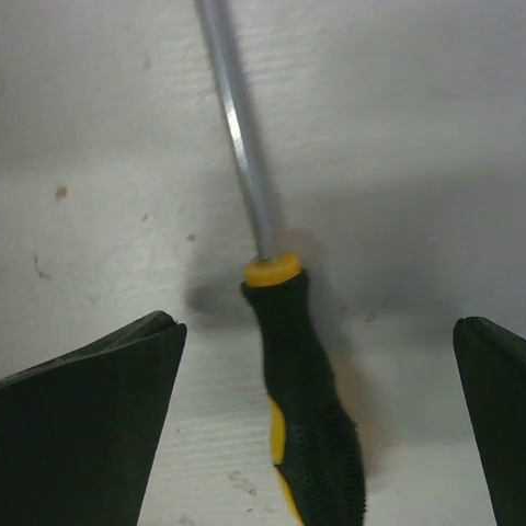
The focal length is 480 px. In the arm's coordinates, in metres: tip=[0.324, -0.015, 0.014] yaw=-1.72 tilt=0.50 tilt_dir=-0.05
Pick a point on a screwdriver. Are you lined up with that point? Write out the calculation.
Screwdriver: at (308, 400)
Where the gripper would land: (315, 320)
Offset right in the image ≈ -0.001 m
Offset up in the image ≈ -0.019 m
Image right, in the arm's axes = (cos(yaw), sin(yaw)) = (cos(-1.72), sin(-1.72)) = (-0.149, -0.989)
Image up, in the arm's axes = (-sin(yaw), cos(yaw)) = (0.989, -0.149)
Move = offset right * image right + offset up * image up = -0.001 * (-0.149, -0.989) + (-0.019) * (0.989, -0.149) = (-0.019, 0.004) m
New position = tip + move = (0.324, -0.015) + (-0.019, 0.004) = (0.305, -0.011) m
Distance to move = sqrt((-0.019)^2 + 0.004^2) = 0.019 m
Lined up (within 0.02 m)? 0.019 < 0.02, so yes
